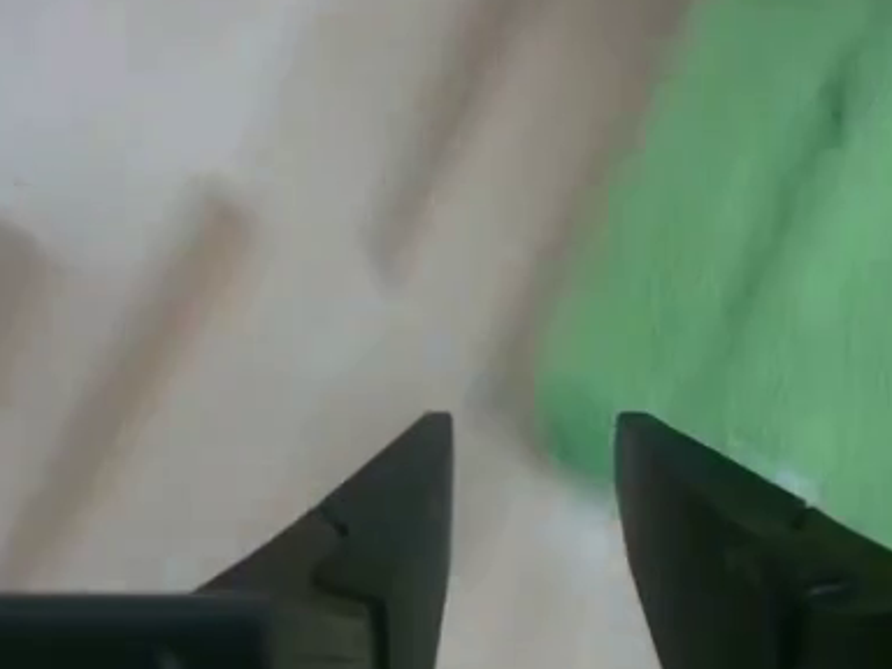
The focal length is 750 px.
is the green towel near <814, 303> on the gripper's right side Yes.
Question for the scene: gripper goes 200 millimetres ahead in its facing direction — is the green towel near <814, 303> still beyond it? No.
